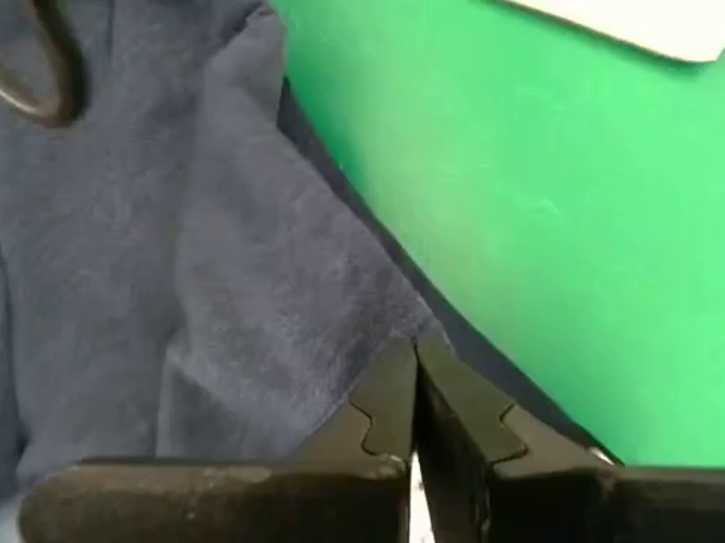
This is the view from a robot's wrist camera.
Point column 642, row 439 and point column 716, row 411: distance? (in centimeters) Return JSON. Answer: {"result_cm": 2.9}
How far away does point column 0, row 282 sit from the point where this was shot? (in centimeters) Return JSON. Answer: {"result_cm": 19.7}
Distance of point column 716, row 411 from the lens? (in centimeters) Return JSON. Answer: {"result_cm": 18.9}
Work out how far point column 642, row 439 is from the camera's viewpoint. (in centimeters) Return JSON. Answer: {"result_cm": 19.3}
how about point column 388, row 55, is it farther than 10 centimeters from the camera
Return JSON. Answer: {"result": true}
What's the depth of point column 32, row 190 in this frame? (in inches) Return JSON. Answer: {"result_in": 8.2}
